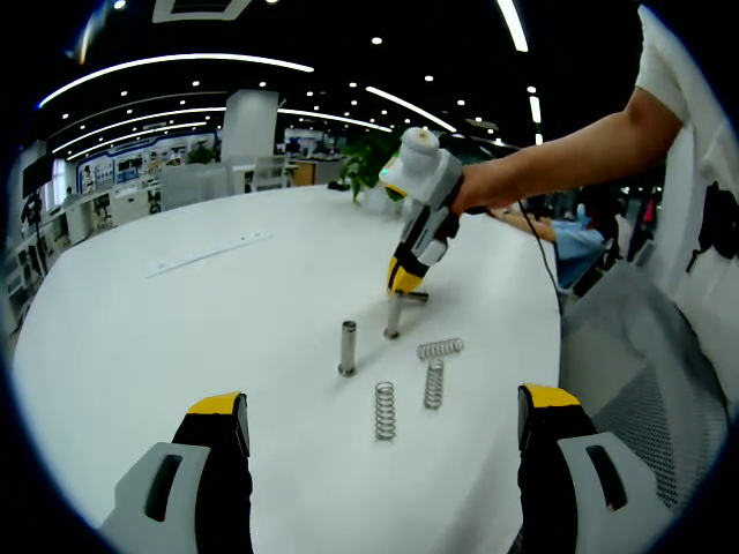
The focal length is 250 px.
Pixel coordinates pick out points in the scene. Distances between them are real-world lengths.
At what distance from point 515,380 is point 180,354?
37.1 centimetres

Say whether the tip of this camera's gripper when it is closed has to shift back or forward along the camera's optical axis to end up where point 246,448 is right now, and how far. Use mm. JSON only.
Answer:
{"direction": "back", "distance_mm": 46}

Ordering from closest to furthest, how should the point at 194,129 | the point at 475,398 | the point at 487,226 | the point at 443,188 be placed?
the point at 475,398 → the point at 443,188 → the point at 487,226 → the point at 194,129

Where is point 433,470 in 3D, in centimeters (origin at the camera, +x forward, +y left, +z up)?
(14.1, -4.1, -14.4)

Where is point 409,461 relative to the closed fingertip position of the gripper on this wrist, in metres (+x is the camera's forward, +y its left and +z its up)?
(0.033, -0.020, -0.079)

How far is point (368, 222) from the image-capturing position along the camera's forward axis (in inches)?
26.98

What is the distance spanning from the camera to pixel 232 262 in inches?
15.10

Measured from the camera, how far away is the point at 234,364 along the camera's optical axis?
8.05 inches

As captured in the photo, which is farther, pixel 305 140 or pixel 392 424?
pixel 305 140

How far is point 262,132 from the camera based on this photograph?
433.1 cm

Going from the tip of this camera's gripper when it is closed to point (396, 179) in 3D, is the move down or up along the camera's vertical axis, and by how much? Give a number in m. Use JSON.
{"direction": "up", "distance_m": 0.166}

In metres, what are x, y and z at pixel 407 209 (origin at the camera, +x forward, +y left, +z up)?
(0.905, -0.108, 0.274)

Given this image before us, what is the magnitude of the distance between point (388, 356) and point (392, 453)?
11.0 centimetres

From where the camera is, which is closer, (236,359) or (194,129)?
(236,359)

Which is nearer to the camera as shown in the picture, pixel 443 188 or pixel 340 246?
pixel 443 188

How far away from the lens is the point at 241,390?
180 mm

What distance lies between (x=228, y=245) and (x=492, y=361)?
51.8 cm

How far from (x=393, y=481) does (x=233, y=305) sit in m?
0.278

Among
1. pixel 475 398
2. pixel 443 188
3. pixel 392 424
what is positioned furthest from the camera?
pixel 443 188

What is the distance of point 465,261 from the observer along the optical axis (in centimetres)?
51.8

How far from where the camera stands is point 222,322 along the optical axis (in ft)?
0.823

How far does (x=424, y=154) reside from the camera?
0.711ft

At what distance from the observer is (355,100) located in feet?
16.297

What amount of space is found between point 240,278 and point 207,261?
0.112m

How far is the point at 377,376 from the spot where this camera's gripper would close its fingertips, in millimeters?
114

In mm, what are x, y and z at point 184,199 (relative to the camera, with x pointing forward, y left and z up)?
(937, 1032, 434)

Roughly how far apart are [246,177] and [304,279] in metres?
2.905
